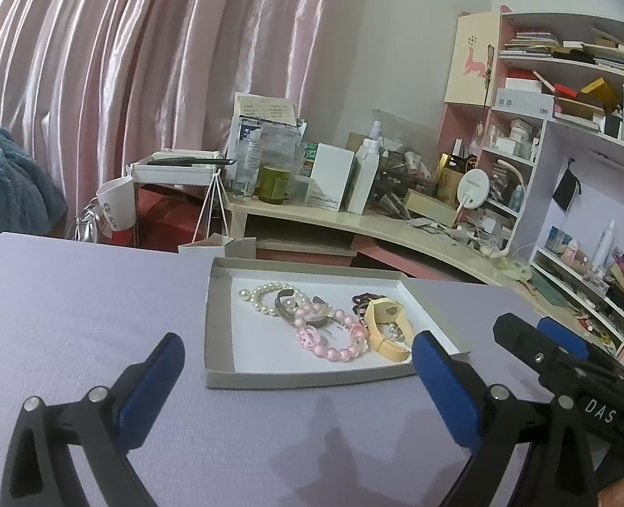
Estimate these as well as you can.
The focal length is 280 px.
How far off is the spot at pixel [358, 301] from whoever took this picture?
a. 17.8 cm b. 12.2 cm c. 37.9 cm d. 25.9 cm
c
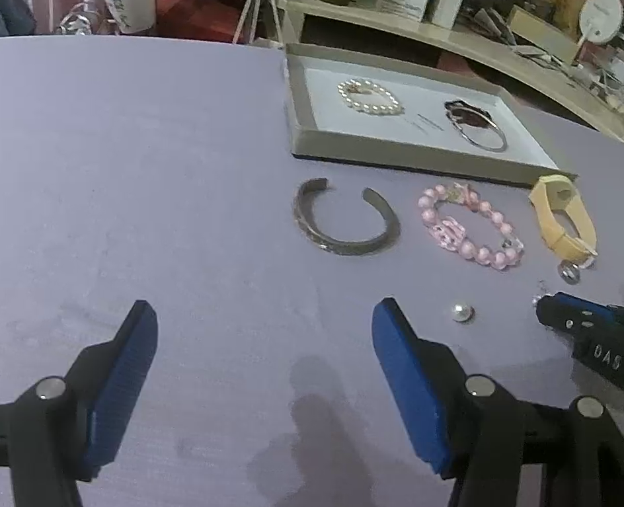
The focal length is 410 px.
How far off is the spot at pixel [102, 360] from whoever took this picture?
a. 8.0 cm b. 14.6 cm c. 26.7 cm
a
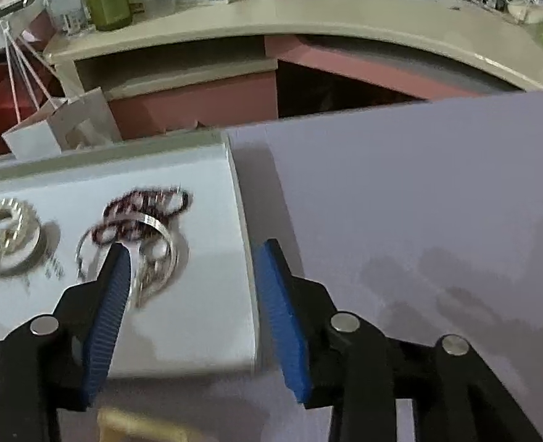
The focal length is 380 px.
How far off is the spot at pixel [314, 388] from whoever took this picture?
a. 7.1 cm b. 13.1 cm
a
